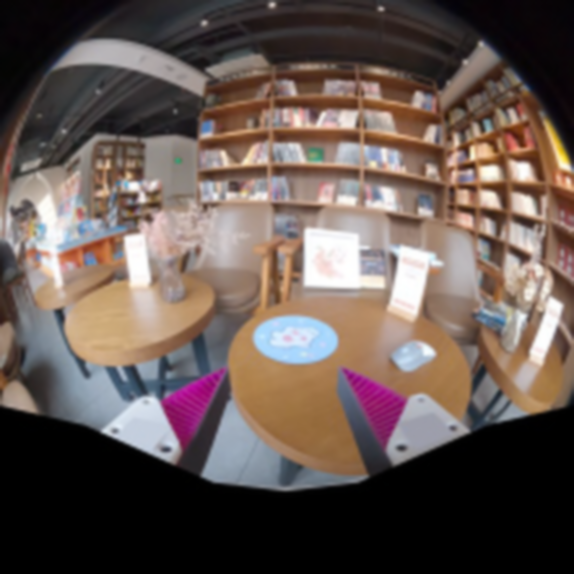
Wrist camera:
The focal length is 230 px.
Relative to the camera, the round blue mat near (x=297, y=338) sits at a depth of 21.5 inches.
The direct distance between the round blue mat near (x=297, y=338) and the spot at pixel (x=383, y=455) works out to 19.2 inches.
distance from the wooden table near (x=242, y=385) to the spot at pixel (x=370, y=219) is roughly 45.7 inches
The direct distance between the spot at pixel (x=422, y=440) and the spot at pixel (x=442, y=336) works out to 24.8 inches.
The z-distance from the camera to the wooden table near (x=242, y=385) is 15.4 inches.
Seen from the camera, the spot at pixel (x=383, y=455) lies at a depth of 2.4 inches.
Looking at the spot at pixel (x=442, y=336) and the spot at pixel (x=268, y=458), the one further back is the spot at pixel (x=268, y=458).
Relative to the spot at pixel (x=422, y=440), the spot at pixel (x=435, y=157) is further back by 64.2 inches.
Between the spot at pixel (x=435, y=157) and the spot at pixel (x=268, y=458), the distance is 109.0 inches.
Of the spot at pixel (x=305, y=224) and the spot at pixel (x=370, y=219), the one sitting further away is the spot at pixel (x=305, y=224).
